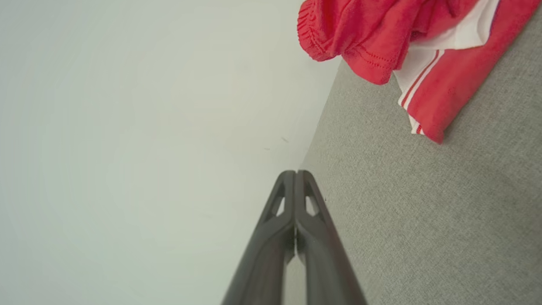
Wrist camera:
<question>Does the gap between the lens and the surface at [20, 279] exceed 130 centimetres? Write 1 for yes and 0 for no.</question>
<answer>0</answer>
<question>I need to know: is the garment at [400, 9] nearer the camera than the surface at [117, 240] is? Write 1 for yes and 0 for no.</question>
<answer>1</answer>
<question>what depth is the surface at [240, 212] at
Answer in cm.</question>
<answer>73 centimetres, roughly.</answer>
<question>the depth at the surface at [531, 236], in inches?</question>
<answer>It's 4 inches away.</answer>
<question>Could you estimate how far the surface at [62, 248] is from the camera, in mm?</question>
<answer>I'd say 780 millimetres.</answer>
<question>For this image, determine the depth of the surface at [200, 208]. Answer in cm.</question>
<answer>I'd estimate 72 centimetres.</answer>
